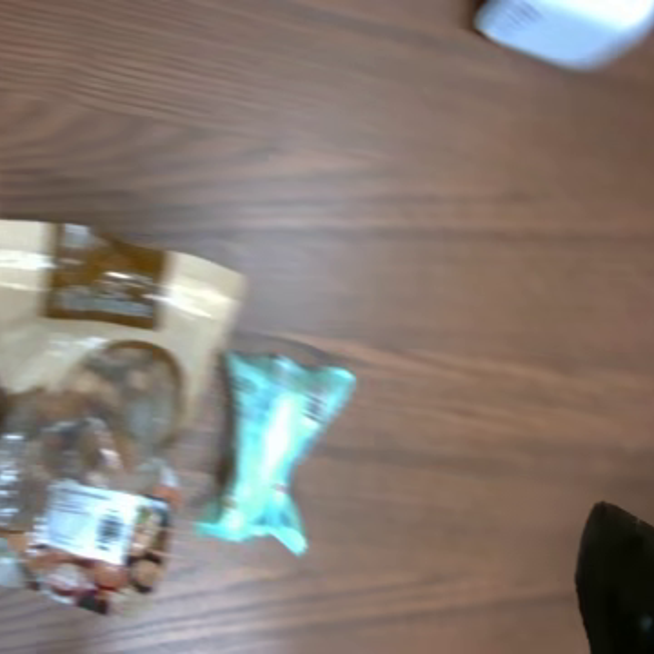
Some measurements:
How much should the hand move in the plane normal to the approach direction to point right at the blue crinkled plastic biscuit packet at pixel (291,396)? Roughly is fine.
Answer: Right 1cm / down 12cm
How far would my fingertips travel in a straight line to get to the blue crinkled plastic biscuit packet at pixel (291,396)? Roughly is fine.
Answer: About 27cm
